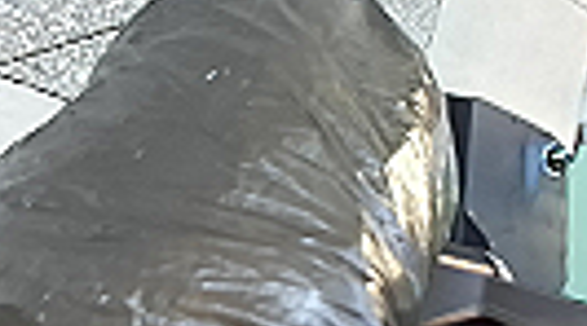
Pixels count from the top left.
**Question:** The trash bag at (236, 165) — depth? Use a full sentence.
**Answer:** In camera coordinates, the trash bag at (236, 165) has a depth of 0.138 meters.

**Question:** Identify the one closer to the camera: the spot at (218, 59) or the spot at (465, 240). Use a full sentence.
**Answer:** Measured from the camera, the closer of the spot at (218, 59) and the spot at (465, 240) is the spot at (218, 59).

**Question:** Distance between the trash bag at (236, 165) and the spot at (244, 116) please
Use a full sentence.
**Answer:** The Euclidean distance from the trash bag at (236, 165) to the spot at (244, 116) measures 0.024 meters.

